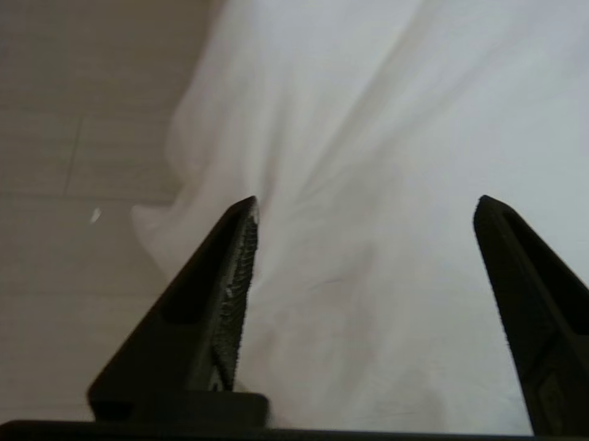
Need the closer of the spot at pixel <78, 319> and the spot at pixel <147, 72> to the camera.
spot at pixel <78, 319>
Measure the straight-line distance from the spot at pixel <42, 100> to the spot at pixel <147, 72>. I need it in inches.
8.9
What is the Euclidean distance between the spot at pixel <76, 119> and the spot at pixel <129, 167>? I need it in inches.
6.3
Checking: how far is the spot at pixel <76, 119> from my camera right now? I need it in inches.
35.7
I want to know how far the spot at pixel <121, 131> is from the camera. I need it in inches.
35.9
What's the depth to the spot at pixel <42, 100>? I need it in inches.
35.9
